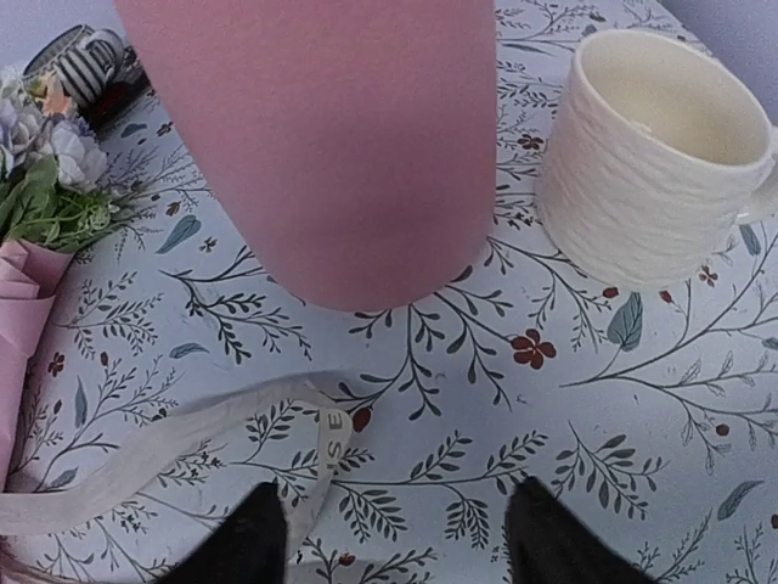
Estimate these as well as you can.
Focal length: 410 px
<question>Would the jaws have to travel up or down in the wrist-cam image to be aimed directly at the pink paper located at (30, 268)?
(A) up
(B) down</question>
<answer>A</answer>
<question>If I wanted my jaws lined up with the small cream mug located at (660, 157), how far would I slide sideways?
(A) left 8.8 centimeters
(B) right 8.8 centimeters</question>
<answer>B</answer>
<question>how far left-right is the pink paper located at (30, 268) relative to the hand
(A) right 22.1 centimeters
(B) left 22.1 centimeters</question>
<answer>B</answer>
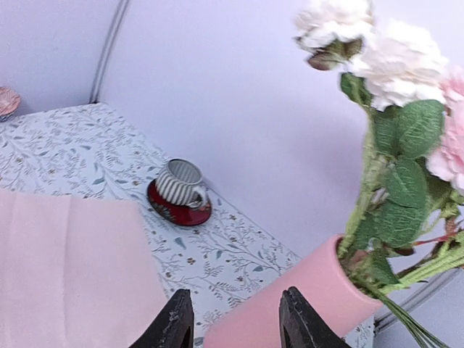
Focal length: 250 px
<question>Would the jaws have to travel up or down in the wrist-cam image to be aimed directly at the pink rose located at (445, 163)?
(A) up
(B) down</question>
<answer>A</answer>
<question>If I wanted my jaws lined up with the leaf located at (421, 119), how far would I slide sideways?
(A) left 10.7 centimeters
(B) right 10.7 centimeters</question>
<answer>B</answer>
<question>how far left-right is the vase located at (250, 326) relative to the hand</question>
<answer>right 1.9 centimeters</answer>
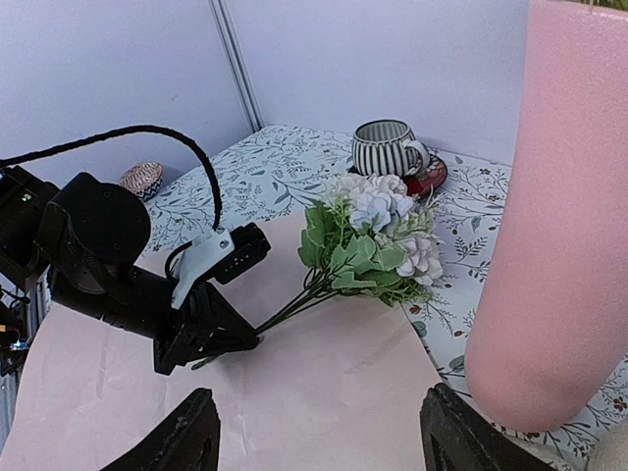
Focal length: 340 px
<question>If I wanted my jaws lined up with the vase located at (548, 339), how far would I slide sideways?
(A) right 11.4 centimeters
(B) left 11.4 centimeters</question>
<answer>A</answer>
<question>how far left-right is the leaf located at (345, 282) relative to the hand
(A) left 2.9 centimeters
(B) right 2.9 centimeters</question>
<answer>B</answer>
